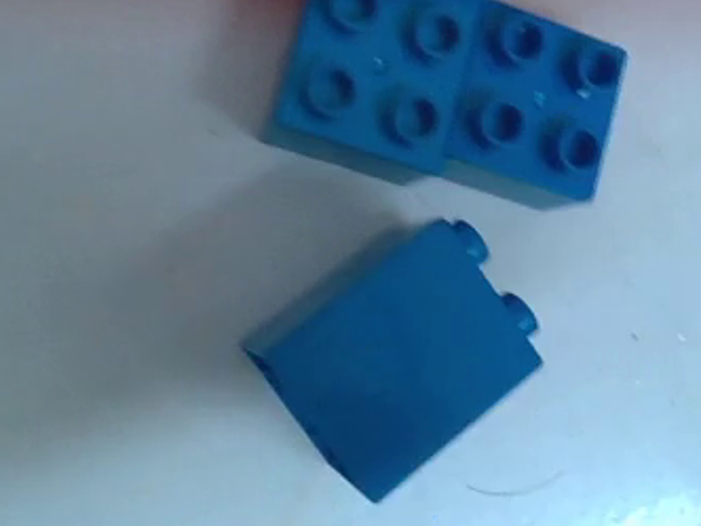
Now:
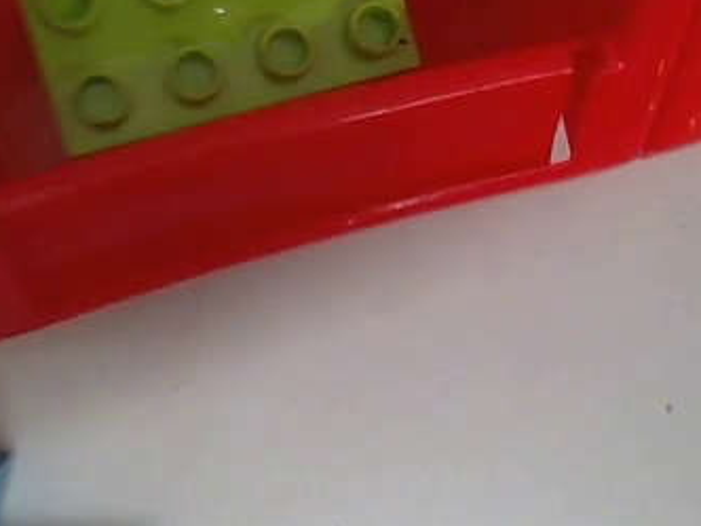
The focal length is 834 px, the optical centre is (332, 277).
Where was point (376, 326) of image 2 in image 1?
out of view
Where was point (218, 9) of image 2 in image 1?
out of view
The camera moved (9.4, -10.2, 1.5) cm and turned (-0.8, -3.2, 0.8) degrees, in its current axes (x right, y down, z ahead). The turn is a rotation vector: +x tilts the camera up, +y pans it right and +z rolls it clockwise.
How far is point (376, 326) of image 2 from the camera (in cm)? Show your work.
In image 1: out of view, so can't triangulate
Depth ~ 16.9 cm
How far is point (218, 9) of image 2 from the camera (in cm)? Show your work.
In image 1: out of view, so can't triangulate
Depth ~ 14.0 cm
